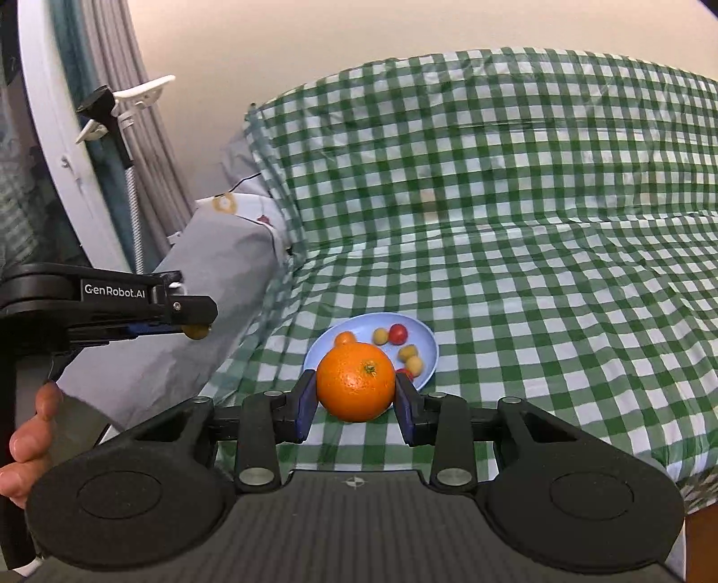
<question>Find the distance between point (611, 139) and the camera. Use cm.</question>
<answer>57.3 centimetres</answer>
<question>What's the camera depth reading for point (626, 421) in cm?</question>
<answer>28.6 centimetres</answer>
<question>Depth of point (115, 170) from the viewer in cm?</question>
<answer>76.6 centimetres</answer>
